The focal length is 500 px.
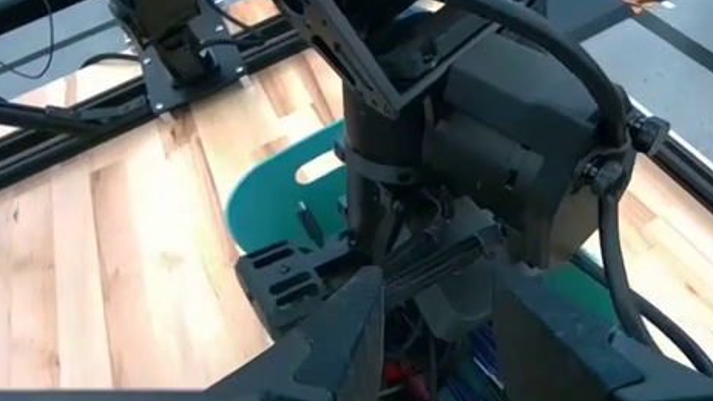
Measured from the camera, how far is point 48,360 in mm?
486

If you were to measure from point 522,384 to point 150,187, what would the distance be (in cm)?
56.8

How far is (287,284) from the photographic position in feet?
0.855

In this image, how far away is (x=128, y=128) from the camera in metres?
0.659

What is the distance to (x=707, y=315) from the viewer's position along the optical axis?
0.364 meters

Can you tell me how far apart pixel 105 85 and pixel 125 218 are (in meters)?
0.256

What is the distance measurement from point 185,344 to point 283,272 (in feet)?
0.797

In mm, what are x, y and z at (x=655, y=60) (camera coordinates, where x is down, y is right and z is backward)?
(-469, 1003, -1602)

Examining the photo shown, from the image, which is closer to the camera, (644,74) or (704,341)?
(704,341)

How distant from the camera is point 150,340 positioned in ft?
1.546

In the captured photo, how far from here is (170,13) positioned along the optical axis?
22.02 inches

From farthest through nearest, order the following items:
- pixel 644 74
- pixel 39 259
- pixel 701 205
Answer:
pixel 644 74 > pixel 39 259 > pixel 701 205

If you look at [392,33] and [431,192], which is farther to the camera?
[431,192]

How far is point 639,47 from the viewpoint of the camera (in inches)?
65.19

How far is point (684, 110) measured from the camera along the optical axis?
146.0 centimetres

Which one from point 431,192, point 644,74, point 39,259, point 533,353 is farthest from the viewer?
point 644,74

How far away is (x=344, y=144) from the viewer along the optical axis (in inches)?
9.43

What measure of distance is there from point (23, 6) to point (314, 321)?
0.979 m

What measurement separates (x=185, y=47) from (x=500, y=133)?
535mm

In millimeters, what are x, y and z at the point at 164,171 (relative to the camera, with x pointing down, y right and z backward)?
(-33, -220, -600)

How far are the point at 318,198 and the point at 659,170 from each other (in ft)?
1.035

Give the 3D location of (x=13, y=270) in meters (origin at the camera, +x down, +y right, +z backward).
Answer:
(0.075, -0.364, -0.563)

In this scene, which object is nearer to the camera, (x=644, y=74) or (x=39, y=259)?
(x=39, y=259)
